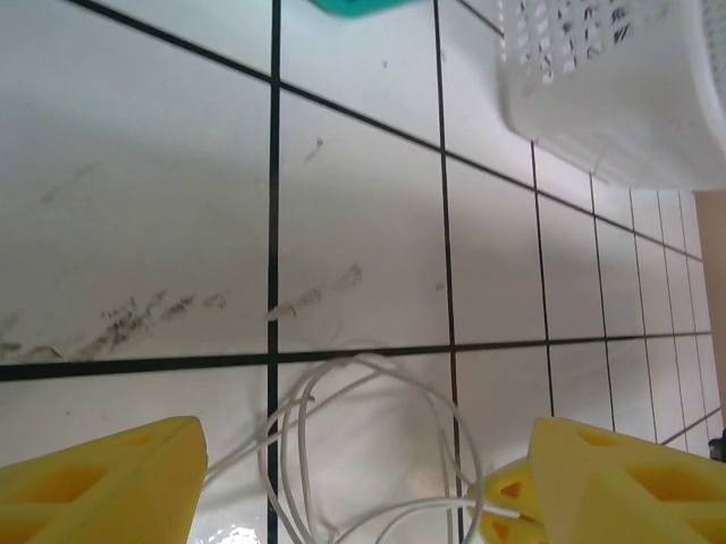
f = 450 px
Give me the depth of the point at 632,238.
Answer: roughly 42.5 cm
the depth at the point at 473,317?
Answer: roughly 23.2 cm
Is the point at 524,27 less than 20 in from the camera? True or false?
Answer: true
